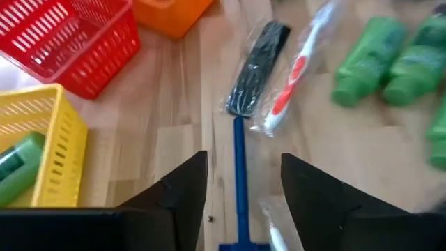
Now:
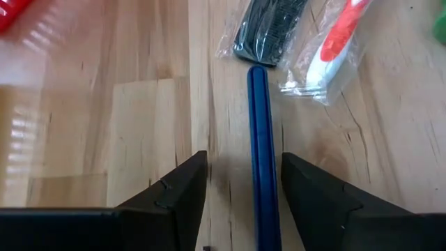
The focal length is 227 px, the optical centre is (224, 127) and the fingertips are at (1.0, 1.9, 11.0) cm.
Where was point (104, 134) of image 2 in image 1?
[152, 156]
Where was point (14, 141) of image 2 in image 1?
[99, 161]
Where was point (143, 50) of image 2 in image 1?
[175, 108]
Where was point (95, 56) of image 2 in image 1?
[147, 112]
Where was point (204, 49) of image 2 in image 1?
[210, 107]
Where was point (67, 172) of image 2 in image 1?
[130, 177]
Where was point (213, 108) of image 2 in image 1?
[215, 143]
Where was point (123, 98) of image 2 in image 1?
[163, 136]
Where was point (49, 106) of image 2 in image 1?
[120, 141]
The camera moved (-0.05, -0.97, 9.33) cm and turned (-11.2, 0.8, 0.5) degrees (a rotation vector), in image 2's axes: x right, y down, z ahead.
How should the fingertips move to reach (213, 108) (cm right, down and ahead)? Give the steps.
Match in image 1: (215, 143)
Lens distortion: small
Corrected for the turn = (215, 143) rotated by (11.2, -0.8, -0.5) degrees = (212, 99)
Shift in y = 99 − 108 = -9 px, too small to triangulate
Depth ≈ 12.2 cm
Right of the camera = (x − centre x) × depth ÷ focal length = (213 − 224) × 12.2 ÷ 227 = -0.6 cm
Down from the camera = (y − centre y) × depth ÷ focal length = (108 − 127) × 12.2 ÷ 227 = -1.0 cm
From the fingertips = (right, down, depth) − fingertips = (-0.6, -1.0, 12.2) − (1.0, 1.9, 11.0) = (-1.6, -2.9, 1.2) cm
Would closing now pinch that exact spot? no
